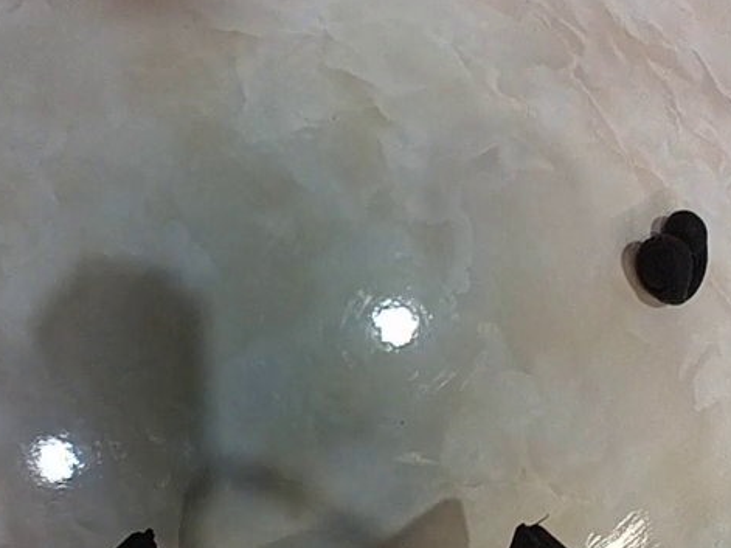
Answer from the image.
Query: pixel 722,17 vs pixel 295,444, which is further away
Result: pixel 722,17
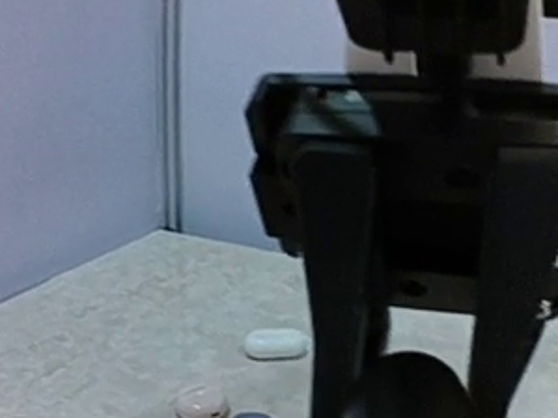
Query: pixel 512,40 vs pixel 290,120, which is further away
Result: pixel 290,120
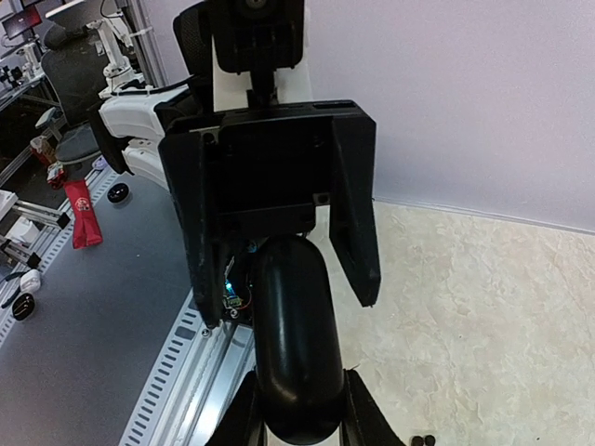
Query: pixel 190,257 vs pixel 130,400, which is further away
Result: pixel 130,400
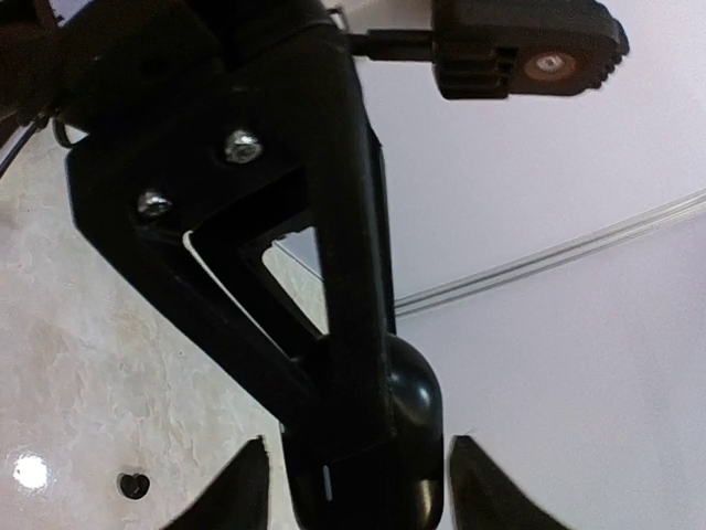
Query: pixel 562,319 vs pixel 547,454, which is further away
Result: pixel 562,319
